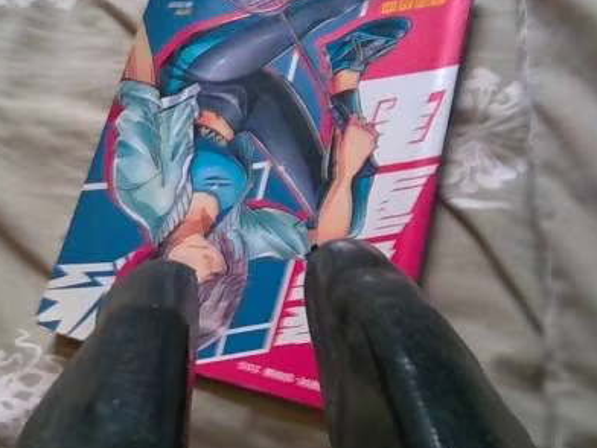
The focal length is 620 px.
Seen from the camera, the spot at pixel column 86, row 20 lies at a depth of 310 millimeters.
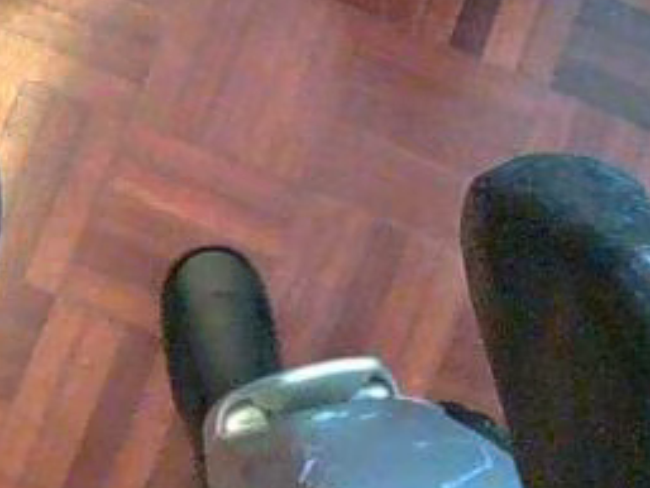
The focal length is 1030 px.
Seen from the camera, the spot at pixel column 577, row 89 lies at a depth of 713 millimeters.
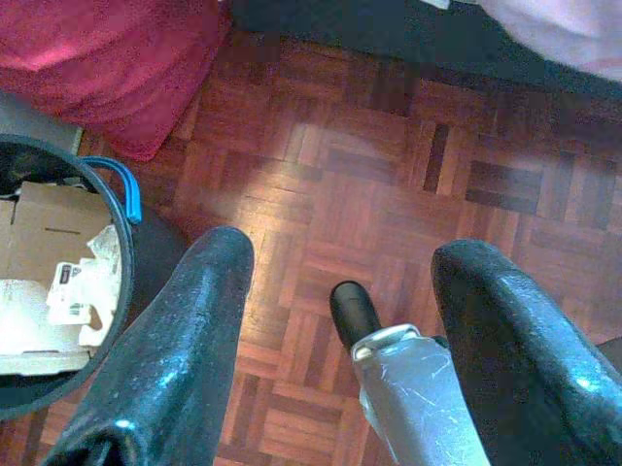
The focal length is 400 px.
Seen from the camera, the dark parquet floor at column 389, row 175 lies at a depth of 690 millimeters.
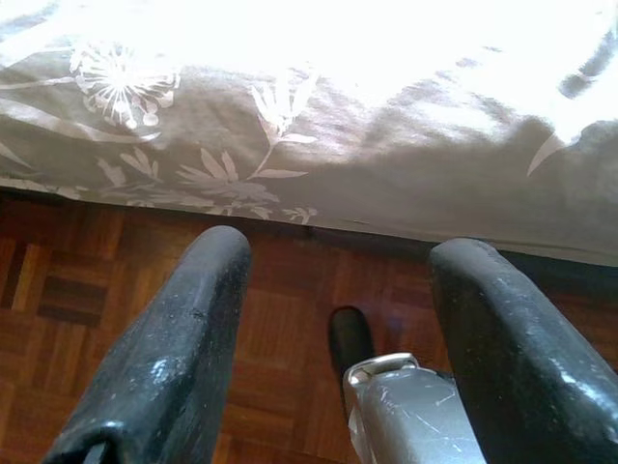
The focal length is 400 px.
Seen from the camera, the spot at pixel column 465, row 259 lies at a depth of 87 millimeters.
